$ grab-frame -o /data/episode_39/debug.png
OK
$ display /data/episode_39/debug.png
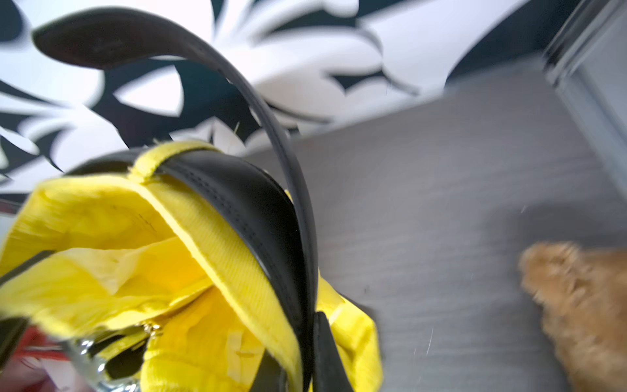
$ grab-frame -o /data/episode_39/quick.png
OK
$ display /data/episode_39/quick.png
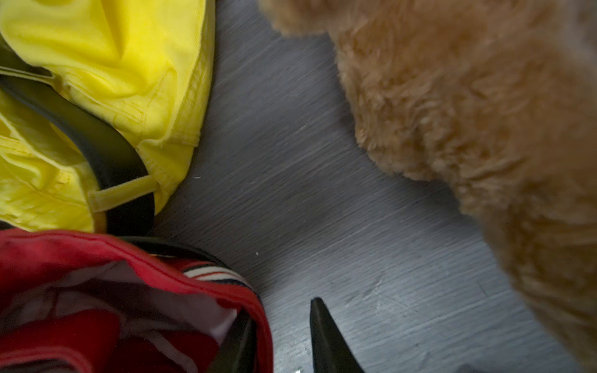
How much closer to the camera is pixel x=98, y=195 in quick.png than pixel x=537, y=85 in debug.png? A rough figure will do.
178 mm
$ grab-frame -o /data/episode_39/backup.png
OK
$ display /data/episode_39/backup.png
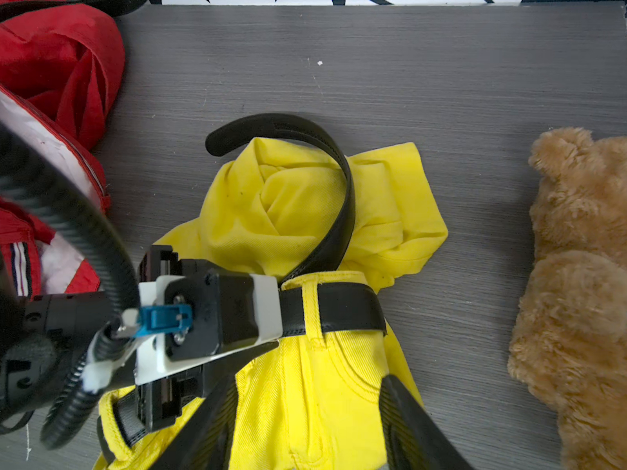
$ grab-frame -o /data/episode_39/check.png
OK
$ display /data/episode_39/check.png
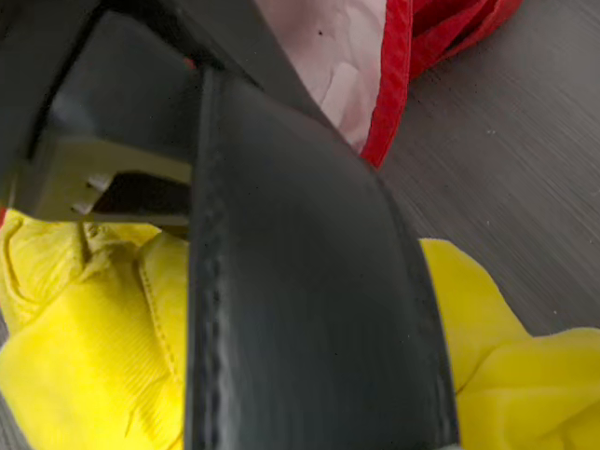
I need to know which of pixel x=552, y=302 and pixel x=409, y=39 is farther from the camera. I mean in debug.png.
pixel x=409, y=39
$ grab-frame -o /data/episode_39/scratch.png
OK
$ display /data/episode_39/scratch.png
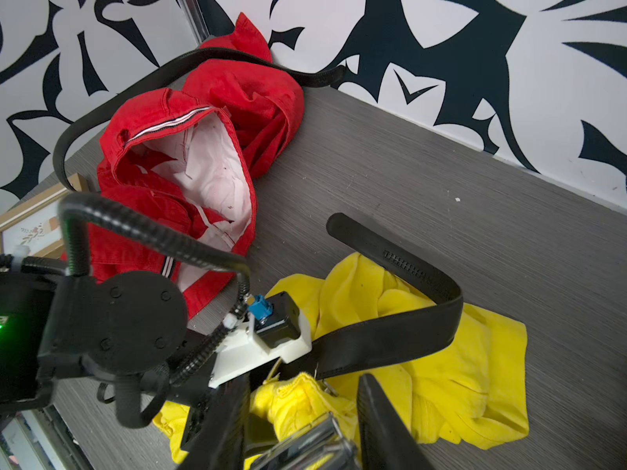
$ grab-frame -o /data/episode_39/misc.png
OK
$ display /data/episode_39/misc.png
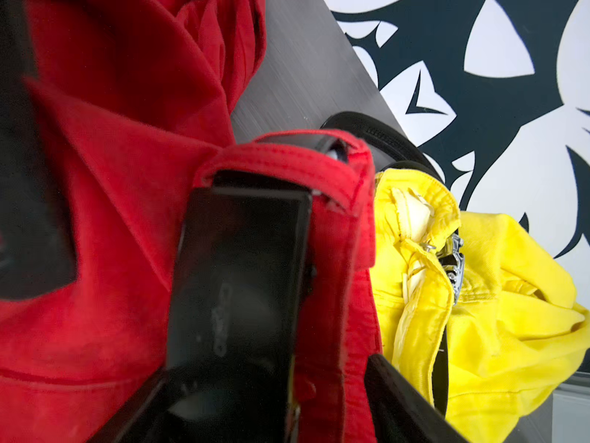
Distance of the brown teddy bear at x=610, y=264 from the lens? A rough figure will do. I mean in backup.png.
about 191 mm
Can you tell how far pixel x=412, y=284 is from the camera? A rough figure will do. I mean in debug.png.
about 282 mm
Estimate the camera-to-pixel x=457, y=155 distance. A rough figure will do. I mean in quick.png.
about 72 mm
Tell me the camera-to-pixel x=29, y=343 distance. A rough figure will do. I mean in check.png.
about 174 mm
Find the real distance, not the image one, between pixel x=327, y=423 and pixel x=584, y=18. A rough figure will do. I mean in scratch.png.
about 479 mm
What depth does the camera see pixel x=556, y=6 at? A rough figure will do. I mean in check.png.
about 527 mm
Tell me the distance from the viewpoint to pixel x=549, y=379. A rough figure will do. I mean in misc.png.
about 291 mm
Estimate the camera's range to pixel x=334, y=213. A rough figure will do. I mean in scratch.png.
about 447 mm
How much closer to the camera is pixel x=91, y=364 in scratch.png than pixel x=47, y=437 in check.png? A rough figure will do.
45 mm
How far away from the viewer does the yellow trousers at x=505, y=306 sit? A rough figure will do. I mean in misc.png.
about 301 mm
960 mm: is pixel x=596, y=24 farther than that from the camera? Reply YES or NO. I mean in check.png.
NO
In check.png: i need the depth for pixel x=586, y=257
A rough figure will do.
about 389 mm
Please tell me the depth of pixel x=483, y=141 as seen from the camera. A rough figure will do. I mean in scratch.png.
about 476 mm
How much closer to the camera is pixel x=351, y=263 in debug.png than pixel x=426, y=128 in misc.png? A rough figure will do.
155 mm
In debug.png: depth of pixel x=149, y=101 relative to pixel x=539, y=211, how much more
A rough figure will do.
about 78 mm
